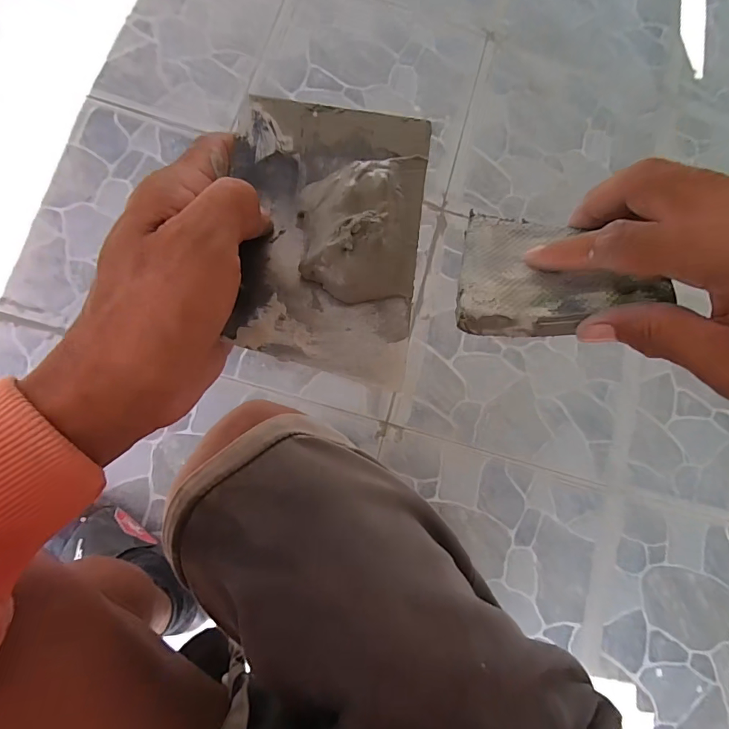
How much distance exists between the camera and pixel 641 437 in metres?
0.721

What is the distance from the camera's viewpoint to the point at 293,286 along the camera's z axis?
19.5 centimetres

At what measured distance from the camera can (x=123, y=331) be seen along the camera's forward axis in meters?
0.144

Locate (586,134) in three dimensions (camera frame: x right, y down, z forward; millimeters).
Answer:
(422, -437, 801)

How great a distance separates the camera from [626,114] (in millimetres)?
813

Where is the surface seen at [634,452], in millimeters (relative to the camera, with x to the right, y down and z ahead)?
(459, 150, 716)

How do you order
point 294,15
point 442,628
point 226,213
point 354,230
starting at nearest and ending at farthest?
point 226,213, point 354,230, point 442,628, point 294,15

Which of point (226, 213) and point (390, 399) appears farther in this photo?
point (390, 399)

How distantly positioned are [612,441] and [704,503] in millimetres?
188

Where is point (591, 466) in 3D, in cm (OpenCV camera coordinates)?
(38.1, 17.0, 70.7)

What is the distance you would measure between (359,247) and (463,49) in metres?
0.869

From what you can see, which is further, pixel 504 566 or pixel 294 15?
pixel 294 15

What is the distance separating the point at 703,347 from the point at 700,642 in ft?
2.604

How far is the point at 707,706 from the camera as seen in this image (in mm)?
657

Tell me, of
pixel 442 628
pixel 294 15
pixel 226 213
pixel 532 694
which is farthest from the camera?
pixel 294 15

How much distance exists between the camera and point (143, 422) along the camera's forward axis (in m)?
0.170

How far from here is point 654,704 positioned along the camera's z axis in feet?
2.123

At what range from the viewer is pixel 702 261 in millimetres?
154

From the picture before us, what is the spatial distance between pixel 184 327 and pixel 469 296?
0.441 ft

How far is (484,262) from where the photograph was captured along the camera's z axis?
0.228 metres

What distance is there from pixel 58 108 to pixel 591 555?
1205 millimetres

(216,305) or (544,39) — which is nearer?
(216,305)

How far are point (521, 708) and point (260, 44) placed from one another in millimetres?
997
